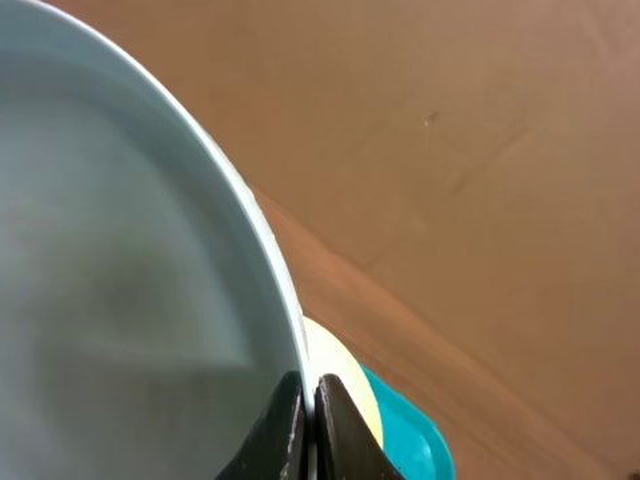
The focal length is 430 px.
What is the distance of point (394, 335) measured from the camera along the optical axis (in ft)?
2.003

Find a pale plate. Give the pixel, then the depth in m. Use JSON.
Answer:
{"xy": [62, 267], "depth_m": 0.119}

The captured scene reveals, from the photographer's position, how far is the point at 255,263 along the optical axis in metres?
0.097

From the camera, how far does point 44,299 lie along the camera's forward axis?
0.399 ft

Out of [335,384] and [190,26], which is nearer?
[335,384]

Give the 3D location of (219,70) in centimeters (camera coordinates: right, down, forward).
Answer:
(-13.2, -22.2, 56.0)

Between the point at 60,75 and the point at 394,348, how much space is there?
54.6 centimetres

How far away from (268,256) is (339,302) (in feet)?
1.616

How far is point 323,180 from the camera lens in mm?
613

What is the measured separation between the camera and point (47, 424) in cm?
12.4

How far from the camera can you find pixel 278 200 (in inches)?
25.11

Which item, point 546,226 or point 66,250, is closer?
point 66,250

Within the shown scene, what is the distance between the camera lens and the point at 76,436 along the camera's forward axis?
0.123 m

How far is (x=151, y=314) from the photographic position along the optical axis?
113 millimetres

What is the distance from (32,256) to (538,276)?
25.52 inches

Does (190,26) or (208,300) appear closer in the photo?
(208,300)

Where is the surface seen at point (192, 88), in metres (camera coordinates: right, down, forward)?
(-0.172, -0.204, 0.577)

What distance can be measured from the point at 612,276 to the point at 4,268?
70.2 cm
